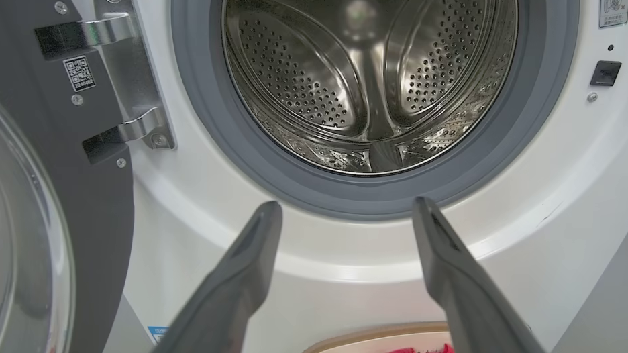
Q: distance from the surface at (604,194) to the surface at (90,233), in meters? Digits only.
A: 0.430
Q: Is the distance from the camera to the surface at (404,5) smaller than the distance from the camera to the surface at (542,51)?
A: no
Q: Find the distance between the surface at (319,338) and the camera. In meters, please. Digits only.
A: 0.426
